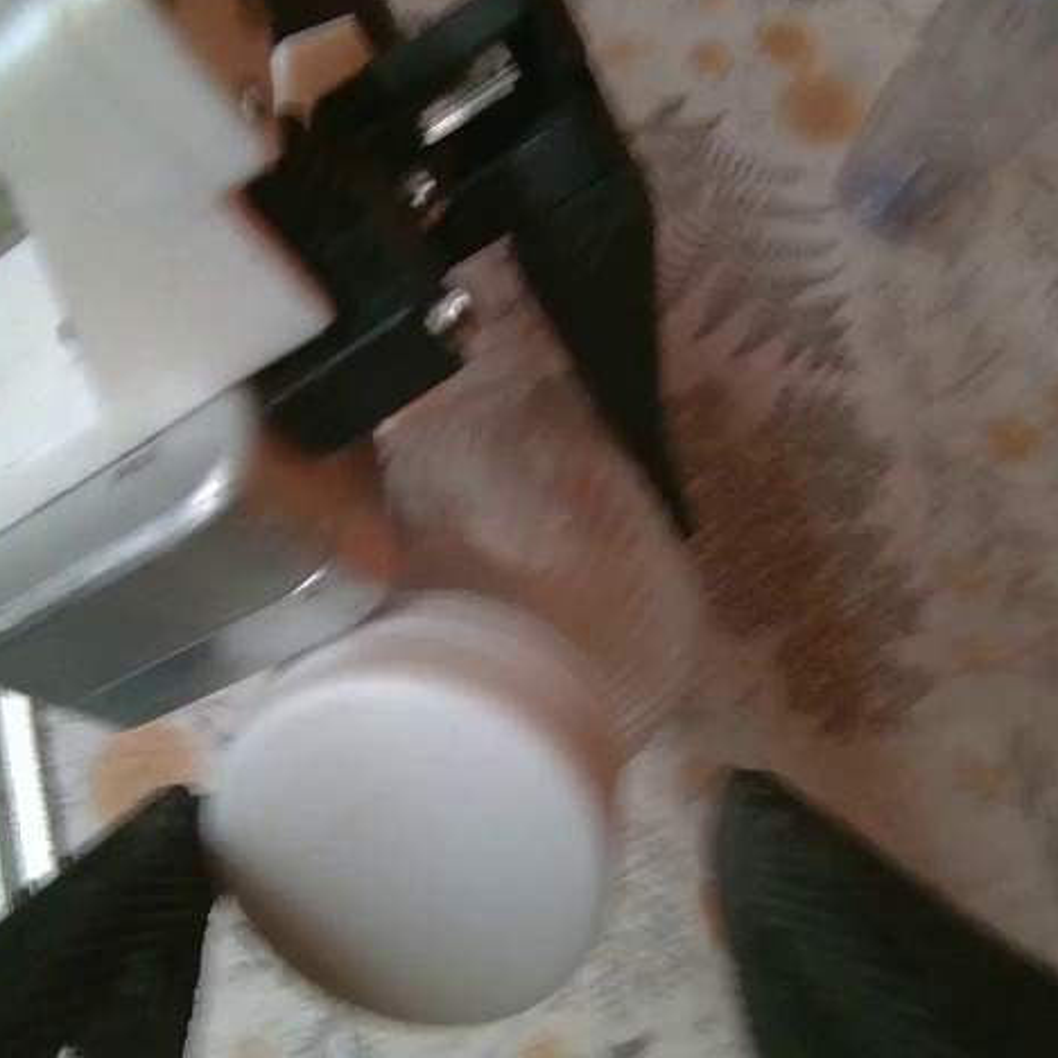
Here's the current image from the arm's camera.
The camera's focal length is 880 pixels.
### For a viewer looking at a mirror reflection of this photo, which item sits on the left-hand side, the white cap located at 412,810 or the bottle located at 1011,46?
the bottle

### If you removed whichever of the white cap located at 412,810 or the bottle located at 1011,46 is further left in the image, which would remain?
the bottle

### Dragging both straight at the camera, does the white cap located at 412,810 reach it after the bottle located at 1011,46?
no

